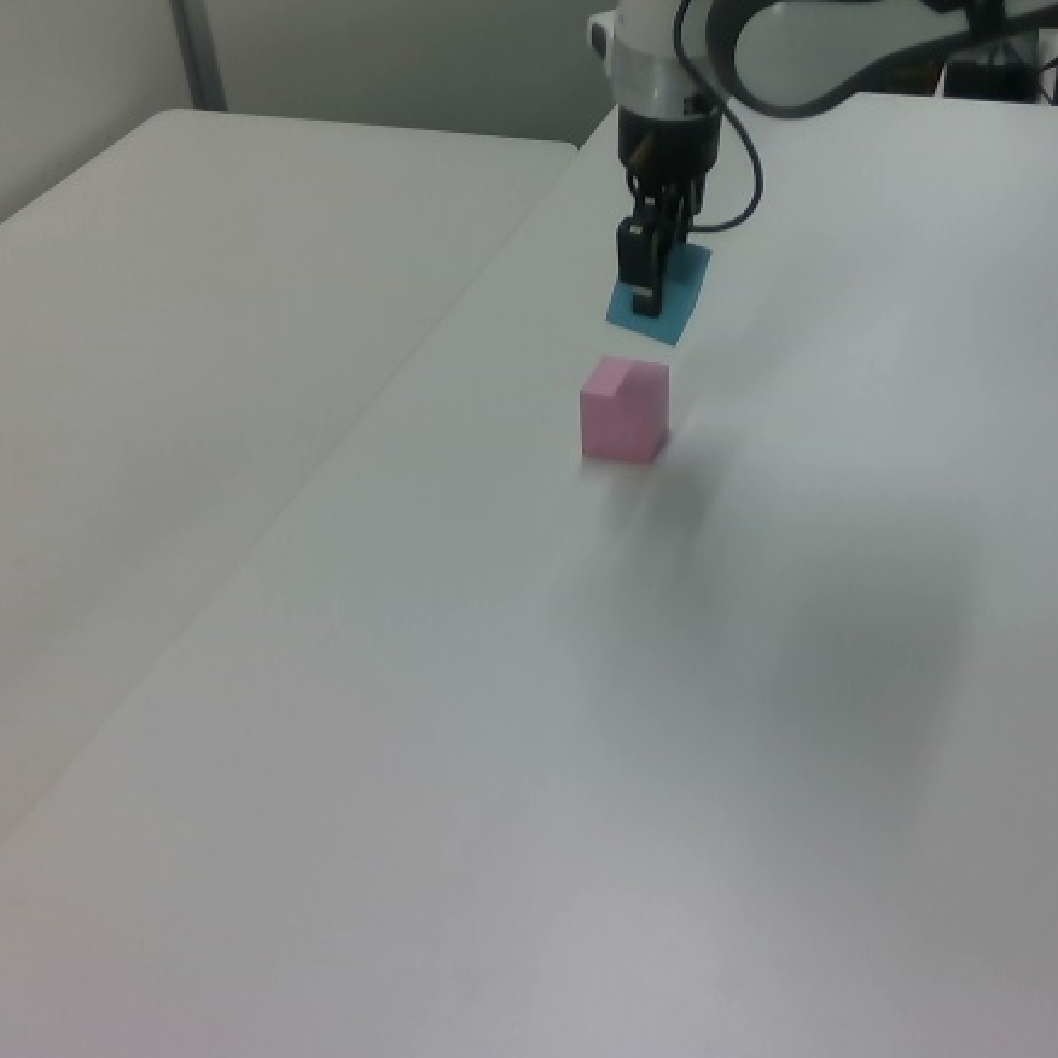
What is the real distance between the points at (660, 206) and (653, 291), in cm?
8.1
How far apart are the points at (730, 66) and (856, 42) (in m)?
0.077
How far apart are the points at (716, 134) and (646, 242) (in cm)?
9.2
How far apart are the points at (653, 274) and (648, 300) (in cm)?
4.2
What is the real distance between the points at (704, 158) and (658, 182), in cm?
3.7
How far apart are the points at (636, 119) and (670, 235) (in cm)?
9.8
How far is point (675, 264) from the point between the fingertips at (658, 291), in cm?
2.9
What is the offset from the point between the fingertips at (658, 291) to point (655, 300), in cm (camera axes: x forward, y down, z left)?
-3.4, 1.2, 0.4
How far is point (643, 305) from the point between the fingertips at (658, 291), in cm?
3.9
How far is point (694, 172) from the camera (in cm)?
106.8
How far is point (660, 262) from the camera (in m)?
1.119
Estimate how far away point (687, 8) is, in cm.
97.0
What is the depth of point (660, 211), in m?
1.083
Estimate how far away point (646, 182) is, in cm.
107.5
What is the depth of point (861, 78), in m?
0.893
